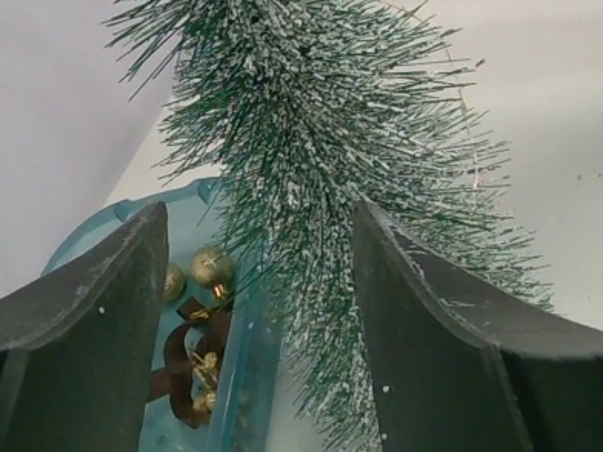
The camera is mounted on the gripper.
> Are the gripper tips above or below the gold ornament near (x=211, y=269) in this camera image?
The gripper tips appear above the gold ornament near (x=211, y=269) in the camera image.
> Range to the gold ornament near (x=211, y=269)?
It's about 0.511 m away.
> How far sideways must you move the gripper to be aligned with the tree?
Around 0.019 m to the right.
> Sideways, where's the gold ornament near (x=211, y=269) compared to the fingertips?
My estimate is 0.045 m to the left.
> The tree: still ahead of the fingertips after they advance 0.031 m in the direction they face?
yes
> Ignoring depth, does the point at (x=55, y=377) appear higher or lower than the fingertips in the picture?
In the picture, the point at (x=55, y=377) appears lower than the fingertips.
